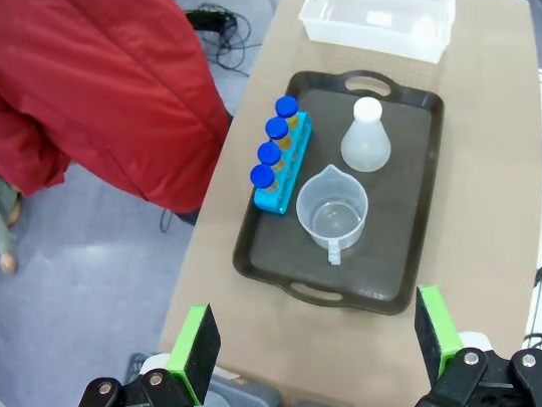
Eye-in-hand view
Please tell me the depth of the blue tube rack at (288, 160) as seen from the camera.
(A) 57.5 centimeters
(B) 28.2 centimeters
(A) 57.5 centimeters
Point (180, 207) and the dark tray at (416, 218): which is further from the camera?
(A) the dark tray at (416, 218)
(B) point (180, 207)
(B) point (180, 207)
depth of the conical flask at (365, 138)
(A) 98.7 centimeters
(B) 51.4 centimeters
(B) 51.4 centimeters
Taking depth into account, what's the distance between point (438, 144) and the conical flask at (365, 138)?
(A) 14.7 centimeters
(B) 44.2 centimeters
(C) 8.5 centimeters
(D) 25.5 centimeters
(A) 14.7 centimeters
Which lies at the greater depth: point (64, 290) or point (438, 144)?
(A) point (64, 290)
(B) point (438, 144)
(A) point (64, 290)
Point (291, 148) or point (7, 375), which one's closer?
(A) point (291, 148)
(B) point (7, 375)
(A) point (291, 148)
